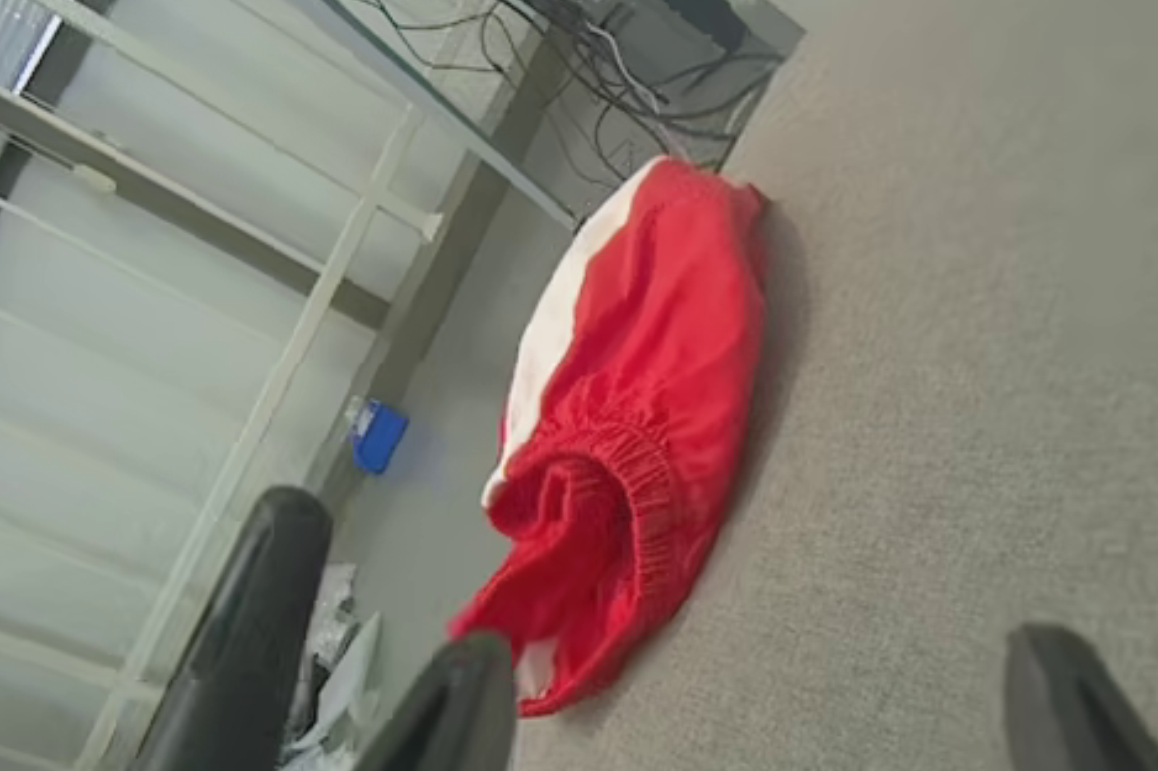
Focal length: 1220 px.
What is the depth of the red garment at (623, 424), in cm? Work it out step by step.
Real size ≈ 20.4 cm
Edge pixels: (555, 710), (686, 164)
Size in the image = √((686 − 555)² + (710 − 164)²) = 561 px
Depth = focal length × real size ÷ size in the image = 1220 × 20.4 ÷ 561 = 44.4 cm
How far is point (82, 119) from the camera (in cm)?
206.9
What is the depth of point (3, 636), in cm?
207.6
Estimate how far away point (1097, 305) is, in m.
0.278
